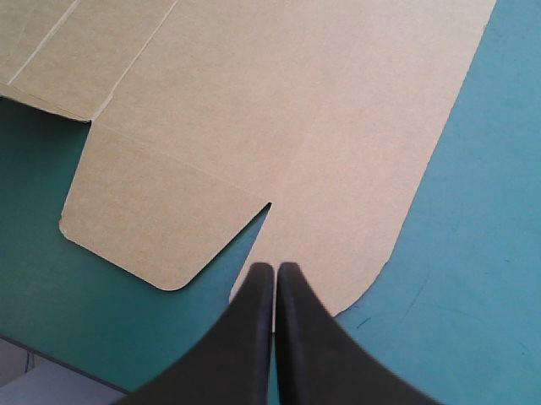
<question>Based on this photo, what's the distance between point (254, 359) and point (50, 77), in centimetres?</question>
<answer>approx 39.2 centimetres</answer>
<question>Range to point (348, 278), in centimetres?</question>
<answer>About 31.0 centimetres from the camera.</answer>
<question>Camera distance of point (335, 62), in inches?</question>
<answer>It's roughly 14.8 inches from the lens.</answer>
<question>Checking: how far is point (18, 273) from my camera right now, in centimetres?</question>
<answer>Roughly 33.3 centimetres.</answer>
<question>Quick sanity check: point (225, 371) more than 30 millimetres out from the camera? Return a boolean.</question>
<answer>true</answer>
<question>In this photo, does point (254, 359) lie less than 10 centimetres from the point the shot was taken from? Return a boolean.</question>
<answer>true</answer>
